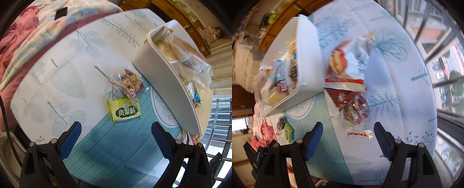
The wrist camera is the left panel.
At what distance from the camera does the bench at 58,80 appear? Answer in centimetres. Its depth is about 14.7 centimetres.
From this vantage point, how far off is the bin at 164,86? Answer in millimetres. Looks like 163 millimetres.
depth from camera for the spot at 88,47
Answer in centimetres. Estimated at 16.7 centimetres.
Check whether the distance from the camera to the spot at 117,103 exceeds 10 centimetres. yep
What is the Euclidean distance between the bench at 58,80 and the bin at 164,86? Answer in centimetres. 21.3 centimetres or so.
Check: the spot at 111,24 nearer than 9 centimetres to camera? nope
